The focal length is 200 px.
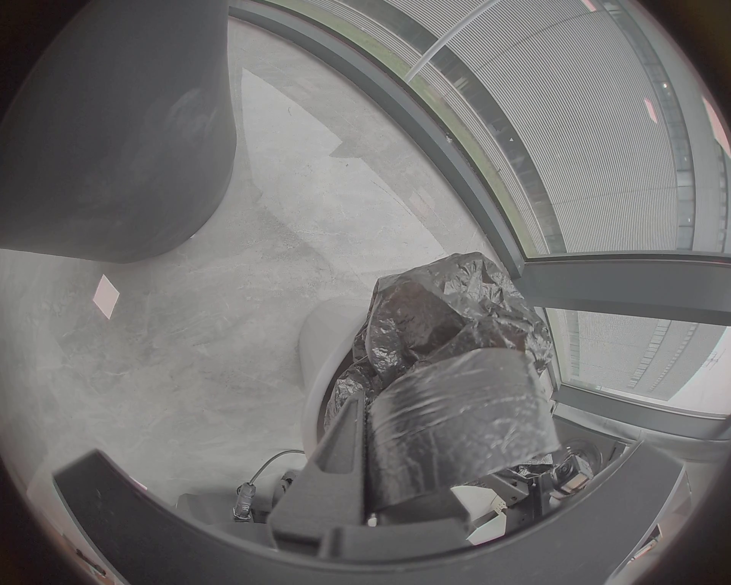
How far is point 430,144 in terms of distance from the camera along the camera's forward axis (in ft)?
1.319

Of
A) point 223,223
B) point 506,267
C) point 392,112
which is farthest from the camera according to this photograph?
point 506,267

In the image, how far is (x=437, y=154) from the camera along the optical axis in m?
0.415

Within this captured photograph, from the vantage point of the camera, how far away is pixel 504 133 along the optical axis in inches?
13.05

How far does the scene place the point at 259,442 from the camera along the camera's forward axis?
1.025 ft

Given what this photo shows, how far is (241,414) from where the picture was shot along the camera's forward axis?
0.298m

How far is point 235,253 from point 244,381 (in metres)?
0.222

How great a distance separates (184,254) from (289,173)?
226mm

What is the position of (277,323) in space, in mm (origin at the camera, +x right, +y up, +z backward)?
(-153, -53, -322)

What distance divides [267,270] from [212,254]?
0.325 feet

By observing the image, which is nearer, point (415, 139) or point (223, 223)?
point (223, 223)

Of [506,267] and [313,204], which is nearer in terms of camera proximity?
[313,204]

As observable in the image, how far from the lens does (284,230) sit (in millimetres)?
316

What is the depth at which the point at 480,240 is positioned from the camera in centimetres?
52.7

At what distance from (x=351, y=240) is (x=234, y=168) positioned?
0.251m

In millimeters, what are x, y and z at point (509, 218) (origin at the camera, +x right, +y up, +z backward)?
(457, 240, -522)

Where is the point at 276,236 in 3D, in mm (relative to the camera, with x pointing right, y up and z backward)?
(-151, 97, -312)

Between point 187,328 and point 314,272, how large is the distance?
0.242m

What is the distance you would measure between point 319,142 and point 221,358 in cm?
43.4

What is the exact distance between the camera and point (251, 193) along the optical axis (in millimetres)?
287

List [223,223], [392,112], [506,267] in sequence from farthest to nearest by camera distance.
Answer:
1. [506,267]
2. [392,112]
3. [223,223]

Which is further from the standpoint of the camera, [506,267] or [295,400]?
[506,267]

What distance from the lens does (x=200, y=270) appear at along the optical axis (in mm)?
264
